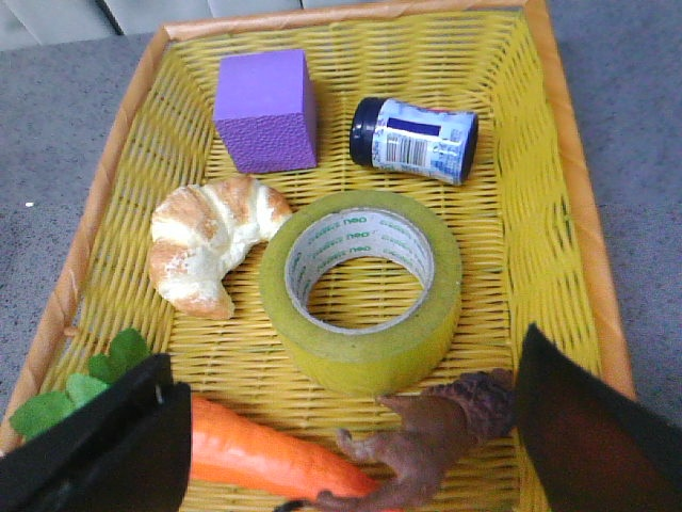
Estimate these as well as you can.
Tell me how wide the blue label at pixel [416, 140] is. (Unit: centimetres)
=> 4.0 centimetres.
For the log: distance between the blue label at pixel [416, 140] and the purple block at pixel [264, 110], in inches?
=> 3.9 inches.
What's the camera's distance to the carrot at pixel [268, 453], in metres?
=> 0.262 metres.
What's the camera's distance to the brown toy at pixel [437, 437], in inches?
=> 9.5 inches.
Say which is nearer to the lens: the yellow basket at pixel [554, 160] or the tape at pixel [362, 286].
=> The yellow basket.
